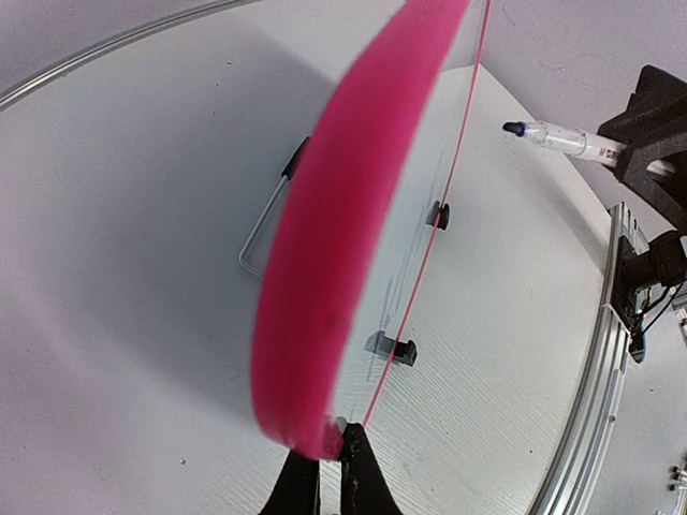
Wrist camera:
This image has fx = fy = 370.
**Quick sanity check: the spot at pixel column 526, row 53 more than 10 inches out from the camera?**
yes

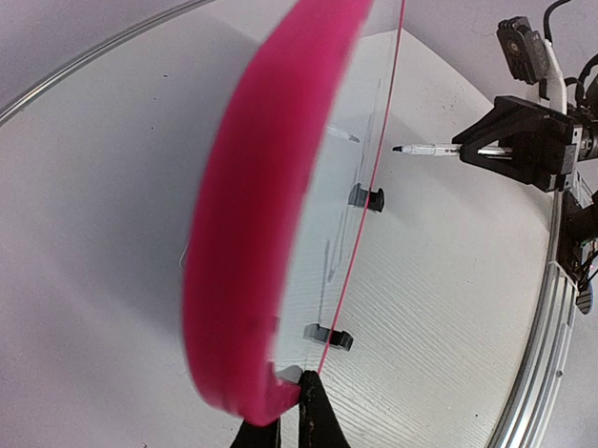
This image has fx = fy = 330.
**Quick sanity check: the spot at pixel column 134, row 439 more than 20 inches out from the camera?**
no

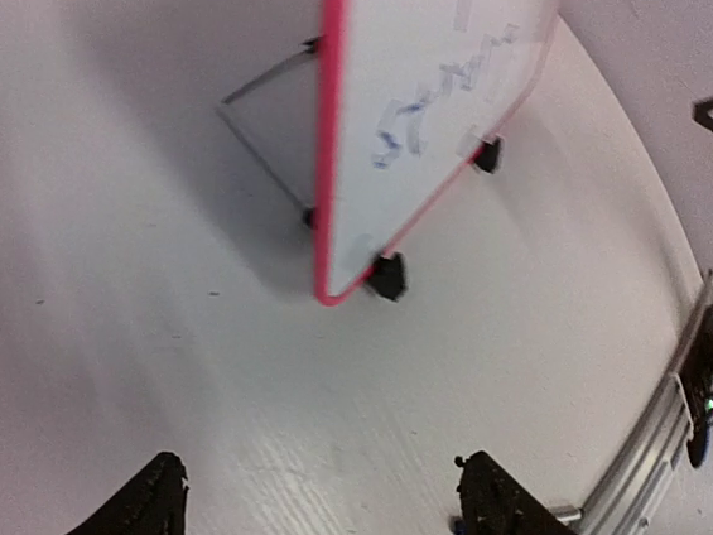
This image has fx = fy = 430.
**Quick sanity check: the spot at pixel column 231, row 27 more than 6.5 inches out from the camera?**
yes

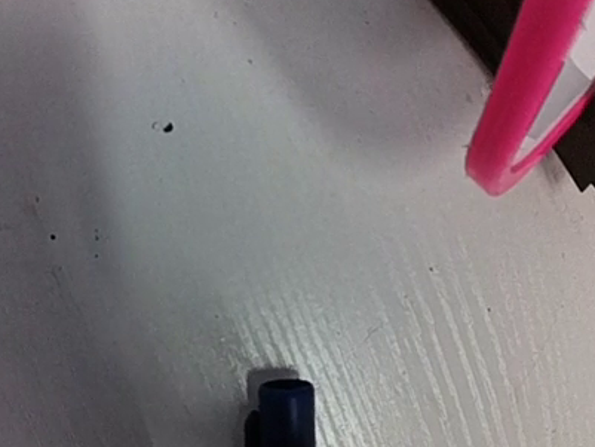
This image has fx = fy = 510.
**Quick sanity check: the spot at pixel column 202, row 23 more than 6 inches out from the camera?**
no

